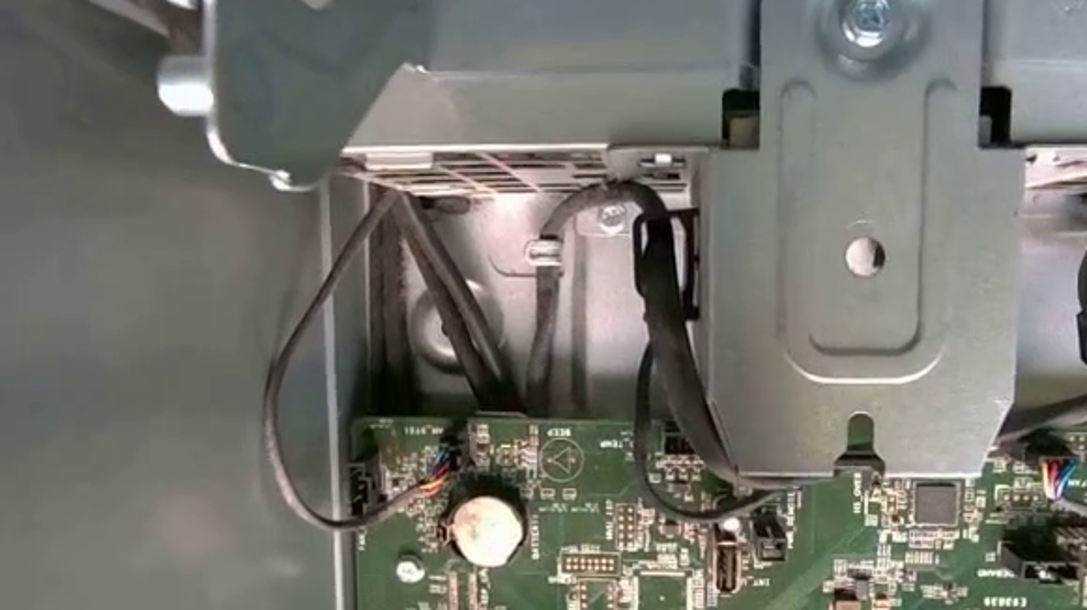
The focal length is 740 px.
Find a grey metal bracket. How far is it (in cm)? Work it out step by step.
Location: (857, 253)
Edges: (702, 206), (1016, 206)
Span in the image = 1016 - 702 = 314 px
Real span ≈ 4.8 cm
Depth = focal length × real span / span in the image = 740 × 4.8 / 314 = 11.3 cm
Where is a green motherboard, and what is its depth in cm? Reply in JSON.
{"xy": [867, 586], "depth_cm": 20.2}
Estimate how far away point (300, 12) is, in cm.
7.6
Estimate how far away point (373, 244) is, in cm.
22.0
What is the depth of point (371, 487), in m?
0.205
